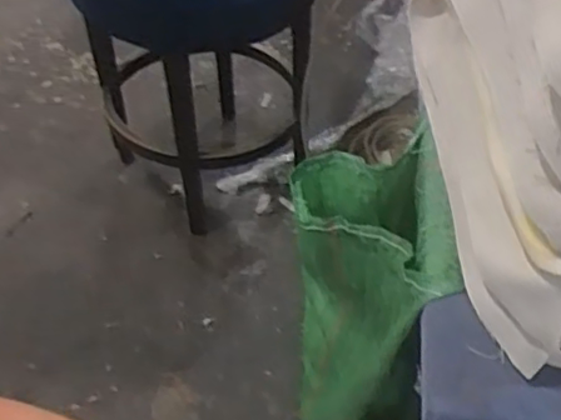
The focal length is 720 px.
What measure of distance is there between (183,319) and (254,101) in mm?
733

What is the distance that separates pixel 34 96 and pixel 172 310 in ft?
2.708

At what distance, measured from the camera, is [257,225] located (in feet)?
5.623

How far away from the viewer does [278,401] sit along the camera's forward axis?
4.642 feet

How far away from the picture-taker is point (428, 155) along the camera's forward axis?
710mm

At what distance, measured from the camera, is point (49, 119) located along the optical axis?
1984 mm

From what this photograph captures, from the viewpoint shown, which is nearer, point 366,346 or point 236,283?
point 366,346

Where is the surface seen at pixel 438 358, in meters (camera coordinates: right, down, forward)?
(0.124, 0.117, 0.549)

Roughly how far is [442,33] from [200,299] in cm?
99.3

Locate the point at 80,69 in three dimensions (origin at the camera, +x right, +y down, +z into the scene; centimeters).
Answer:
(-51.9, -36.7, 208.0)

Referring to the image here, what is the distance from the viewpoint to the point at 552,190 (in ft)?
1.467

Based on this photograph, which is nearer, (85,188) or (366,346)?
(366,346)

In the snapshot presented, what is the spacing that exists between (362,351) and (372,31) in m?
1.519

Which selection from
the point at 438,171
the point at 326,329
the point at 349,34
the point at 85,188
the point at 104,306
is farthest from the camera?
the point at 349,34

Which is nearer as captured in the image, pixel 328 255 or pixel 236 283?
pixel 328 255

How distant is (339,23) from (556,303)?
190.8 centimetres

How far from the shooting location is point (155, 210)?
1726mm

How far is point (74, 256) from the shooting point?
162.5 centimetres

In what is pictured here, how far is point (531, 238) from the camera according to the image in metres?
0.460

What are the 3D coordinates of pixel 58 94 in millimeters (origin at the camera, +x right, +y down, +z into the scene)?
(-561, -291, 2019)

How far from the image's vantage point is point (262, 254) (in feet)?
5.329

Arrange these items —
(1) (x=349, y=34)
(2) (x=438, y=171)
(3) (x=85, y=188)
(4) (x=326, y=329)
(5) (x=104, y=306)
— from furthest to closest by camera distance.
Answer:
(1) (x=349, y=34) → (3) (x=85, y=188) → (5) (x=104, y=306) → (4) (x=326, y=329) → (2) (x=438, y=171)

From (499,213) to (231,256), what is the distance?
1.100 m
